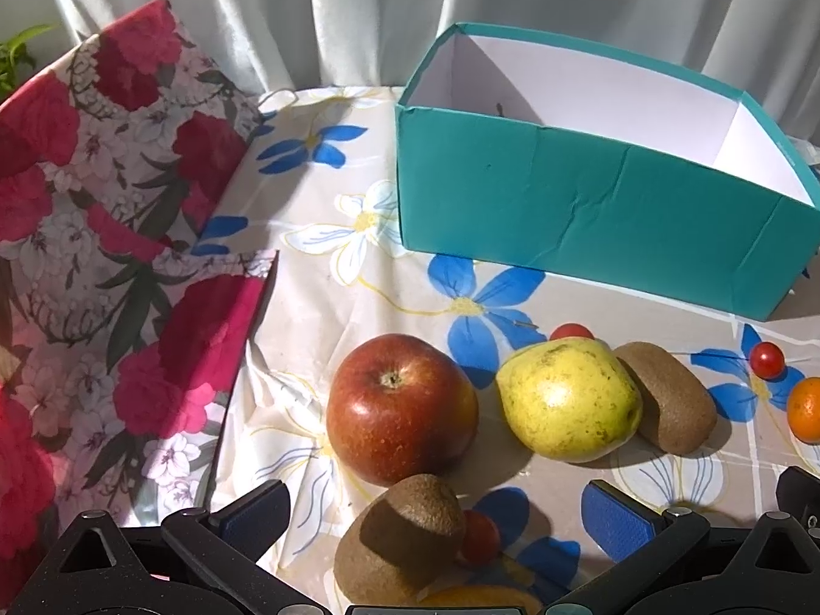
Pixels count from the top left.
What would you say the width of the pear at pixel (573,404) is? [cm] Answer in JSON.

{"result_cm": 6.0}

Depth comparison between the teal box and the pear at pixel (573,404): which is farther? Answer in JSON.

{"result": "teal box"}

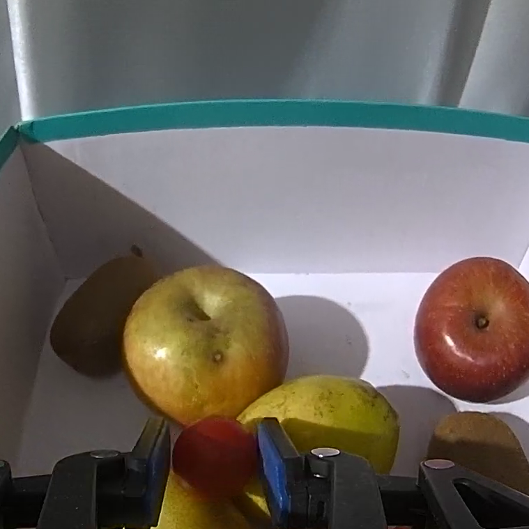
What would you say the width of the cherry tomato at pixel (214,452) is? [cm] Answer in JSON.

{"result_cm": 2.3}

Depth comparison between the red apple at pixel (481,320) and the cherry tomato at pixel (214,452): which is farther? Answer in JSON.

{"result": "red apple"}

